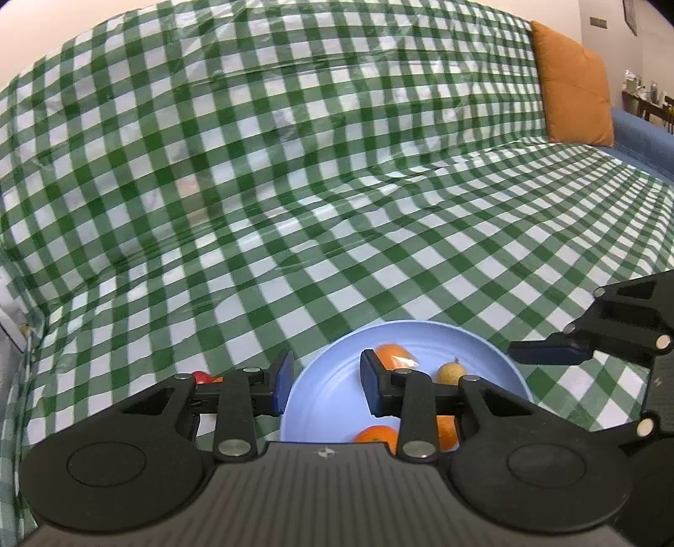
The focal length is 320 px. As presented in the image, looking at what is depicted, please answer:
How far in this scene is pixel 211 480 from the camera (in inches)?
1.83

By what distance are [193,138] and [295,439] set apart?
0.438m

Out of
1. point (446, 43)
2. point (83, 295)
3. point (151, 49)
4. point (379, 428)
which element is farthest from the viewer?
point (446, 43)

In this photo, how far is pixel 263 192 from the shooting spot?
0.510 m

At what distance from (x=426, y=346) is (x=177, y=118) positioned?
1.500 ft

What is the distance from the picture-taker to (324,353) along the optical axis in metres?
0.267

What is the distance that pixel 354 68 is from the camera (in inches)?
18.89

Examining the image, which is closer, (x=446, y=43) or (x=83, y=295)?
(x=83, y=295)

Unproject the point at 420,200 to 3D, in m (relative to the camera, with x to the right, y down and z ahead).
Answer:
(0.151, -0.131, 0.489)

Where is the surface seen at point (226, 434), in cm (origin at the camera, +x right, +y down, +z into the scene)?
(-2.4, 3.6, 6.5)

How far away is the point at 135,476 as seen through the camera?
4.2 cm

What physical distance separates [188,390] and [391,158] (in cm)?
60.2

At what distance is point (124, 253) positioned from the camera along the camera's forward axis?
1.405 ft

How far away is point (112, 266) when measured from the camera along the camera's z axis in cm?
42.5

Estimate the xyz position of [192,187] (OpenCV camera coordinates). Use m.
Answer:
(-0.217, -0.149, 0.449)

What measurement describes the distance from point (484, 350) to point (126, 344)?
394mm

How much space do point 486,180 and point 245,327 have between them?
523 millimetres

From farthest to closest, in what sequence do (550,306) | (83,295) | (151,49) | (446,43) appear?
(446,43), (83,295), (151,49), (550,306)

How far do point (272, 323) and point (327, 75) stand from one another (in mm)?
436

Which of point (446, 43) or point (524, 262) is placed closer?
point (524, 262)

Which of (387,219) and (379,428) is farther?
(387,219)

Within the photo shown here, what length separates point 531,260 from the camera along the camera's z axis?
0.361m

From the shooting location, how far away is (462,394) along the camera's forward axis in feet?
0.293
